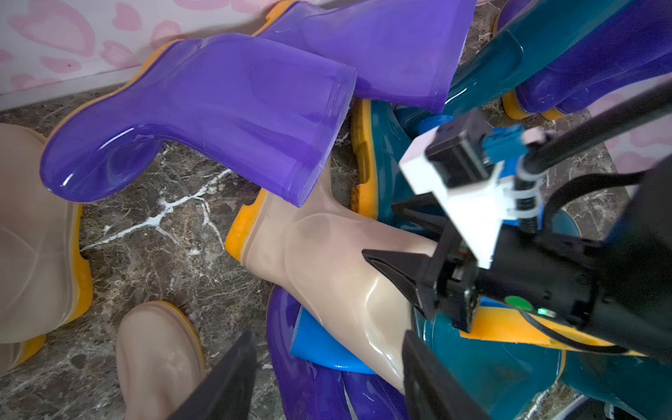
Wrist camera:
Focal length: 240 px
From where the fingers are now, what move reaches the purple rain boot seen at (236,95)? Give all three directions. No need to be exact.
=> 108 mm to the left / 75 mm up / 244 mm forward.
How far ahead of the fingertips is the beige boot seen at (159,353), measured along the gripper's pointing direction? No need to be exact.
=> 104 mm.
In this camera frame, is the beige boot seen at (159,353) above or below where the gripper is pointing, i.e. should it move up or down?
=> Down.
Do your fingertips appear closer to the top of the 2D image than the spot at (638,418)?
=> Yes.
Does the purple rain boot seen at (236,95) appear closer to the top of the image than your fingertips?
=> Yes.
